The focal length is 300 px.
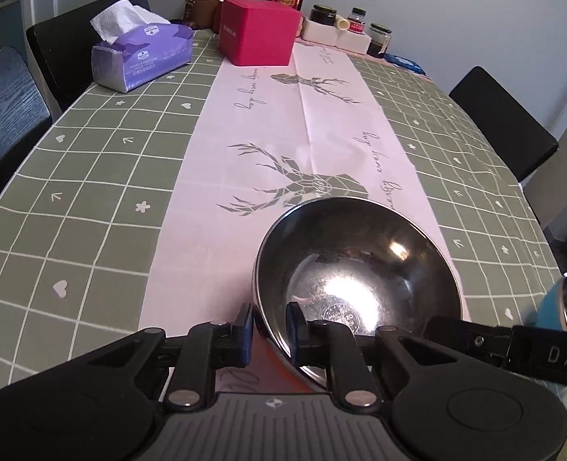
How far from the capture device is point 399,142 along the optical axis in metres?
0.428

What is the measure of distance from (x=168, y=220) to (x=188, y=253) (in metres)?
0.040

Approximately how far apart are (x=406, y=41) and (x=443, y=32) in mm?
144

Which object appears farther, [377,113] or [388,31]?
[388,31]

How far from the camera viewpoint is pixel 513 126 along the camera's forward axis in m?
0.512

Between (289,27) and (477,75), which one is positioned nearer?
(289,27)

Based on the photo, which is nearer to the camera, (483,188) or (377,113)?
(483,188)

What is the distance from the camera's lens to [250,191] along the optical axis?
0.957ft

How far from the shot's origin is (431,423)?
47 mm

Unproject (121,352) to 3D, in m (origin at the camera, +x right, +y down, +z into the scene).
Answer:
(-0.048, 0.036, 0.075)

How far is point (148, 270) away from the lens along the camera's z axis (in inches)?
8.49

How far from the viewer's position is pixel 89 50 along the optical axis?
1.222 ft

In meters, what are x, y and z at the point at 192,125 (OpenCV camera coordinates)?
(-0.111, -0.130, 0.345)

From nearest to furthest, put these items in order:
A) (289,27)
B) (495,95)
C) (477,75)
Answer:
(289,27), (495,95), (477,75)

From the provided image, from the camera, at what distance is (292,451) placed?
0.145ft

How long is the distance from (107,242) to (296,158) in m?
0.221

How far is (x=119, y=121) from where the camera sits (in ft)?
1.065

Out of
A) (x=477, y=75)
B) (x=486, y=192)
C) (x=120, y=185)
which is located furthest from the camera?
(x=477, y=75)

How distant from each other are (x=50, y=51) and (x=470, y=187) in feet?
2.280

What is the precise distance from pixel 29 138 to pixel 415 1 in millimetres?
1011

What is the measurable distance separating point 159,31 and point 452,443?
537 mm

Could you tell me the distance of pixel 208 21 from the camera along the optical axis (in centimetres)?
61.1

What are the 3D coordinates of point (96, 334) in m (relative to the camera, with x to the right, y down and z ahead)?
(-0.132, 0.073, 0.174)
